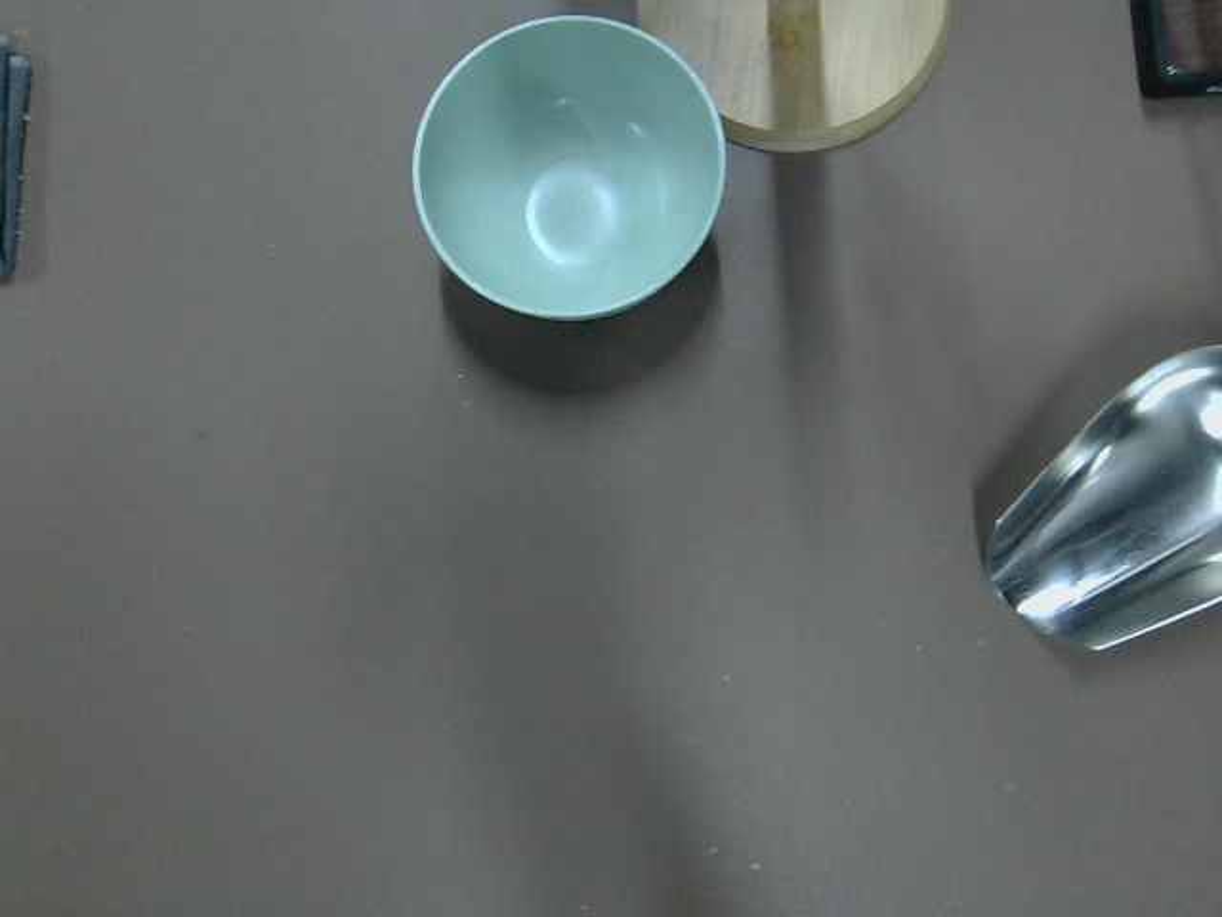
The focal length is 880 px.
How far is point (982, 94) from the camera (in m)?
0.423
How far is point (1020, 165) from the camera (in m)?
0.418
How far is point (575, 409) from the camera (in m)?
0.422
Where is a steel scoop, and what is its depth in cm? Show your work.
Pixel: (1104, 553)
Endpoints: (1103, 407), (1103, 648)
Size in pixels = 648 - 407 = 241 px
Physical size ~ 10.4 cm
Distance = focal length * physical size / size in pixels = 880 * 10.4 / 241 = 38.0 cm
